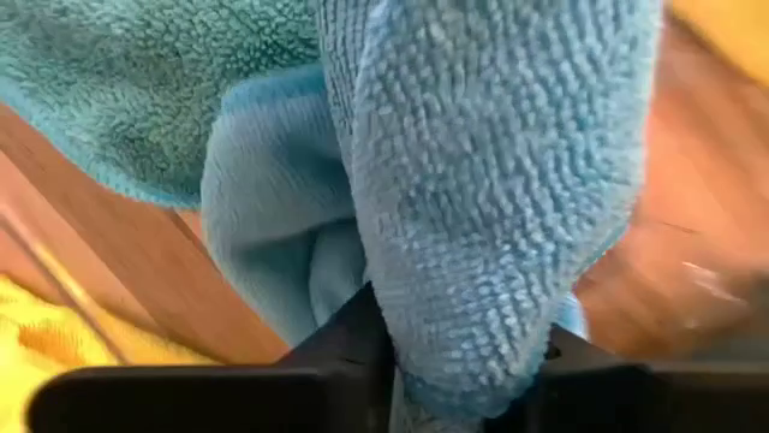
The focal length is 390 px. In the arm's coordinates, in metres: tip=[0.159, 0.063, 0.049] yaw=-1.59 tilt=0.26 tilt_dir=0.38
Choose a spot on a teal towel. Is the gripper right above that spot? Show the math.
Teal towel: pixel (493, 206)
Going straight down, the gripper lands at: (428, 284)
Offset right in the image ≈ 0.009 m
Offset up in the image ≈ 0.026 m
Image right, in the arm's axes = (cos(yaw), sin(yaw)) = (cos(-1.59), sin(-1.59)) = (-0.019, -1.000)
Image up, in the arm's axes = (-sin(yaw), cos(yaw)) = (1.000, -0.019)
Move = offset right × image right + offset up × image up = 0.009 × (-0.019, -1.000) + 0.026 × (1.000, -0.019) = (0.026, -0.009) m
Target = tip + move = (0.159, 0.063) + (0.026, -0.009) = (0.185, 0.054) m
Length of the move = √(0.026² + (-0.009)²) = 0.028 m
Lined up (within 0.02 m)? 0.028 ≥ 0.02, so no
